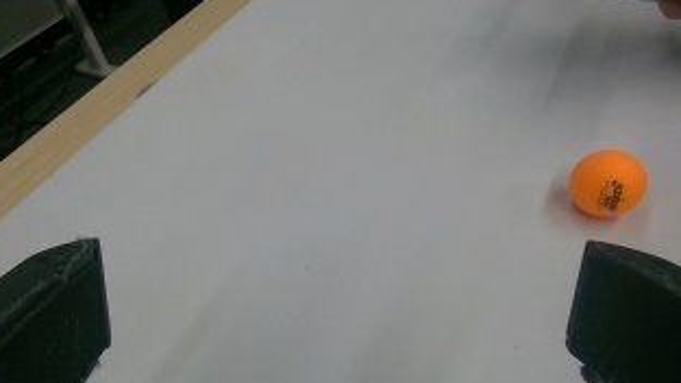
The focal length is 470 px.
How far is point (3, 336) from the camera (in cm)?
5.6
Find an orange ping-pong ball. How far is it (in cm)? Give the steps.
Pixel: (608, 186)
Edges: (609, 151), (609, 216)
Size in the image = 216 − 151 = 65 px
Physical size ≈ 3.8 cm
Depth = focal length × physical size / size in the image = 470 × 3.8 / 65 = 27.5 cm
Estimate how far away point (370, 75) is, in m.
0.429
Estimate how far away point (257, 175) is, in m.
0.362
